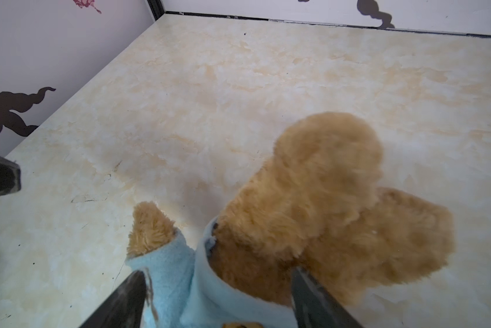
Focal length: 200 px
<question>Tap the sleeve at pixel 166,265 on its left side, camera view. Does the sleeve at pixel 166,265 end up closer or farther, relative to the teddy bear at pixel 312,215?</question>
<answer>Closer.</answer>
<question>If I rotate the picture 270 degrees clockwise, is the gripper below or above the teddy bear at pixel 312,215?</question>
<answer>Below.</answer>
<question>If someone viewed this photo upside down, would the sleeve at pixel 166,265 look higher than the teddy bear at pixel 312,215 to them?</question>
<answer>Yes.</answer>
<question>Which is nearer to bumping into the bottom border of the picture: the teddy bear at pixel 312,215 or the sleeve at pixel 166,265?</question>
<answer>The sleeve.</answer>
